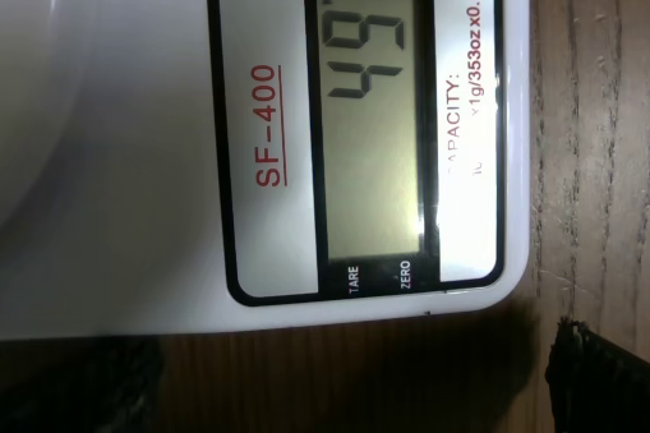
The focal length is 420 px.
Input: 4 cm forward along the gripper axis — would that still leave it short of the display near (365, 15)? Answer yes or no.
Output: No
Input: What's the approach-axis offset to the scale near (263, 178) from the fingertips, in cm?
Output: 0.6 cm
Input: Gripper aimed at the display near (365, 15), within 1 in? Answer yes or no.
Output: No
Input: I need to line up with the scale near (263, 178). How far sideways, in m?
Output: Left 0.018 m
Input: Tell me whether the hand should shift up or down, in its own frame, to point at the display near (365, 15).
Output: Up
